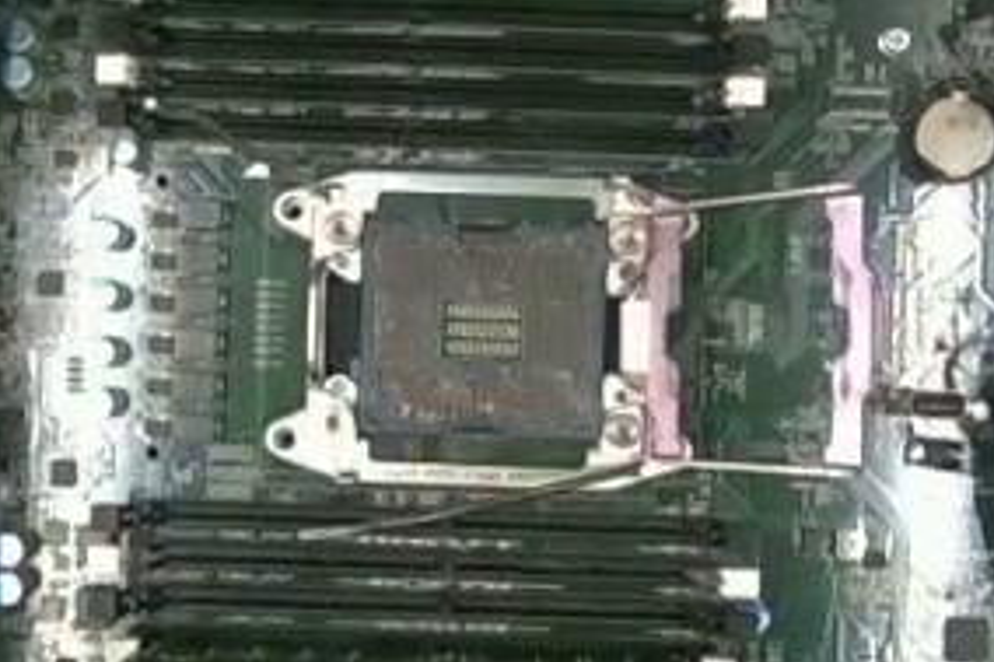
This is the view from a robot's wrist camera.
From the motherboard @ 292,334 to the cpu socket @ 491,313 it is 2 inches.
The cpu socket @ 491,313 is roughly 3 inches across.
